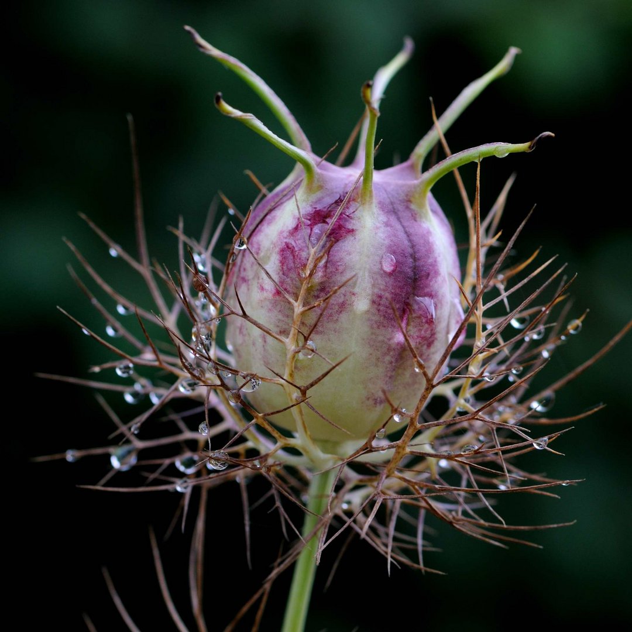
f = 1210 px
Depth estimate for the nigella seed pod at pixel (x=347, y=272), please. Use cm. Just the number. 11.8
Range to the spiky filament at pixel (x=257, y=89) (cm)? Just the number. 12.2
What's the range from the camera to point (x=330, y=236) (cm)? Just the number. 11.9
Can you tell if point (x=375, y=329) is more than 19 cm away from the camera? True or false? False.
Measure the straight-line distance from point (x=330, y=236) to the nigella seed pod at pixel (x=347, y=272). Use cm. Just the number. 0.4
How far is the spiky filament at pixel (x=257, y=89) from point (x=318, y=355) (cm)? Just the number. 2.8
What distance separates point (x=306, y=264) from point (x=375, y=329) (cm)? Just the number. 0.9
